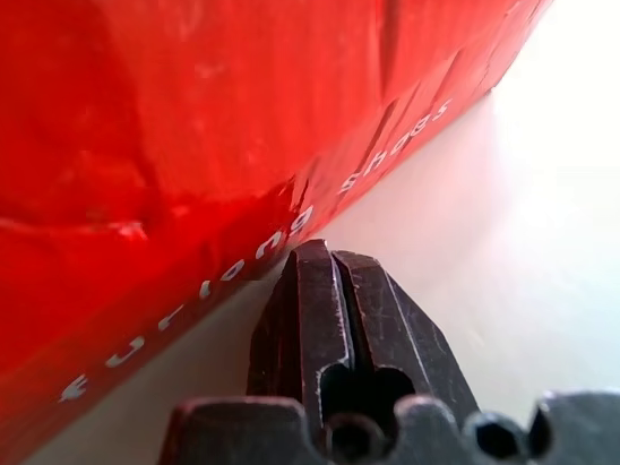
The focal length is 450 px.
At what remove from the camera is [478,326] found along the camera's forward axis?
0.354 feet

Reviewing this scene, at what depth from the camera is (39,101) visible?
1.85 inches

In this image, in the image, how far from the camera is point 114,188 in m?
0.062

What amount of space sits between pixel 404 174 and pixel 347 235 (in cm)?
2.8

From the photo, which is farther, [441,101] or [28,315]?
[441,101]

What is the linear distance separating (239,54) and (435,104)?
51 millimetres

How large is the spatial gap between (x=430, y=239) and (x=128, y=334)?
3.05 inches

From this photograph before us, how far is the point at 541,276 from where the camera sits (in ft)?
0.378

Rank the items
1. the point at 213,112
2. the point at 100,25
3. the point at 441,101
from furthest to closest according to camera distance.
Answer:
the point at 441,101
the point at 213,112
the point at 100,25

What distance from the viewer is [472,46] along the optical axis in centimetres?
8.7

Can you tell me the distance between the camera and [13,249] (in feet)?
0.186

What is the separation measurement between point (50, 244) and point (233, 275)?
40mm

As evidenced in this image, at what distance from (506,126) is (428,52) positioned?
7.4cm

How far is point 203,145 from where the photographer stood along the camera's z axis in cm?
6.9

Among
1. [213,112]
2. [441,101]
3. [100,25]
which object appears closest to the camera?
[100,25]

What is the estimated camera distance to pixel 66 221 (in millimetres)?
60

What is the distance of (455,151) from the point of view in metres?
0.134

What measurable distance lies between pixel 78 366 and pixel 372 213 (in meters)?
0.078

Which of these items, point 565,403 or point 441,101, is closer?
point 565,403

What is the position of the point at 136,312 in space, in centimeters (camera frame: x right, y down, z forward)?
(-3.0, 1.4, 7.6)

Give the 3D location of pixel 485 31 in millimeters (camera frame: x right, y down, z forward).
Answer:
(33, -38, 84)

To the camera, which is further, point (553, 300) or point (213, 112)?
point (553, 300)

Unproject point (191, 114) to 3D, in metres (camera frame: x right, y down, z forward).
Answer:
(-0.017, -0.017, 0.064)
